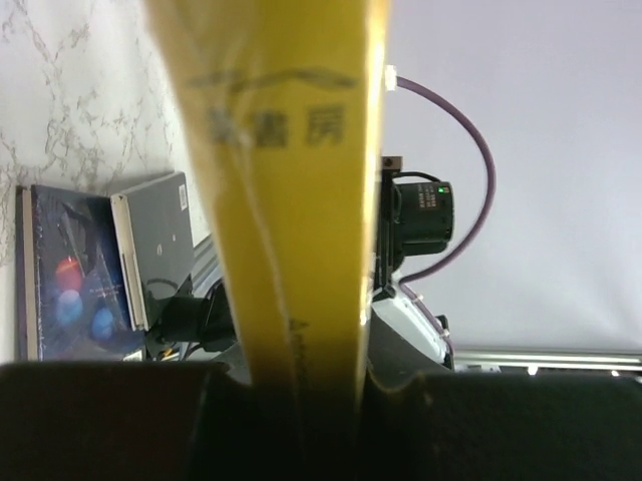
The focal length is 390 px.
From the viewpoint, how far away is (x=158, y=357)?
96 millimetres

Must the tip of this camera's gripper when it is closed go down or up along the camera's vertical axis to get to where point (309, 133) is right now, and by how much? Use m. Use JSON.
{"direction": "up", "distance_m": 0.032}

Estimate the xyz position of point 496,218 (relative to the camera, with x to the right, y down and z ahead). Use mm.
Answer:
(339, -46, 787)

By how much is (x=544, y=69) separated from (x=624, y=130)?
193 mm

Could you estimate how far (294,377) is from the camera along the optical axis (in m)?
0.073

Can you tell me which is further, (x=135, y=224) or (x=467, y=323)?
(x=135, y=224)

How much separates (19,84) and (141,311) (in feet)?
0.775

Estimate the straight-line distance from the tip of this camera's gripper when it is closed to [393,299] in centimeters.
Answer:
28.4

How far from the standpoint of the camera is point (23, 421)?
41mm

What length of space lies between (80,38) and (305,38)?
459 millimetres

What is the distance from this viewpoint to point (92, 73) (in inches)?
16.00

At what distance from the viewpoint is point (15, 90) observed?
315mm

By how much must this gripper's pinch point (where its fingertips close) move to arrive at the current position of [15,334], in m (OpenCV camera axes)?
(-0.253, 0.057, 0.169)

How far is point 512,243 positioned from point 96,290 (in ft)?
2.418

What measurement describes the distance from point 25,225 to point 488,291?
799 millimetres

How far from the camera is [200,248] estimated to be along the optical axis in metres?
0.701

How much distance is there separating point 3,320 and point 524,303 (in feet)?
2.860

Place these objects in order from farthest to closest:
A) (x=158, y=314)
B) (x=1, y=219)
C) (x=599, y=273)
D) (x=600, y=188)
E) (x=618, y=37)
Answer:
(x=599, y=273) → (x=600, y=188) → (x=618, y=37) → (x=158, y=314) → (x=1, y=219)

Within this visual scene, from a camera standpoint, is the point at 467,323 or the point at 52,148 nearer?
the point at 467,323

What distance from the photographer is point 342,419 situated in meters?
0.078

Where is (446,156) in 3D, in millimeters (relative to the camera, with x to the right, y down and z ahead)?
(229, -163, 751)

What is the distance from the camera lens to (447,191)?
1.113 ft

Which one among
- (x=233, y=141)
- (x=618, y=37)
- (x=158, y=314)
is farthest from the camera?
(x=618, y=37)

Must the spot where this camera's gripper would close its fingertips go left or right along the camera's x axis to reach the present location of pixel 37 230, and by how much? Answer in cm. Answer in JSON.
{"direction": "left", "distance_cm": 23.3}

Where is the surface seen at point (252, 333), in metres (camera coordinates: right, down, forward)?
(-0.013, 0.016, 0.069)

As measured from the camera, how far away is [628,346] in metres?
0.864

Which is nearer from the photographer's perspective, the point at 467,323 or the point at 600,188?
the point at 467,323
